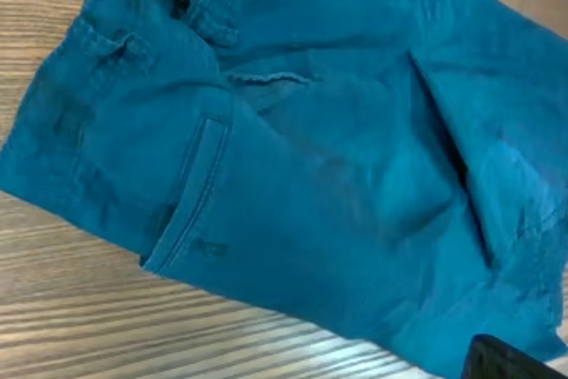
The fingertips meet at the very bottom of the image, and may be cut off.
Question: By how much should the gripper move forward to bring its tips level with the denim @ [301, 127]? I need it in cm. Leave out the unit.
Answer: 26.0

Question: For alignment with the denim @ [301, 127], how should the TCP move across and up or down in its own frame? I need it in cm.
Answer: 6.3 to the right, 5.9 down

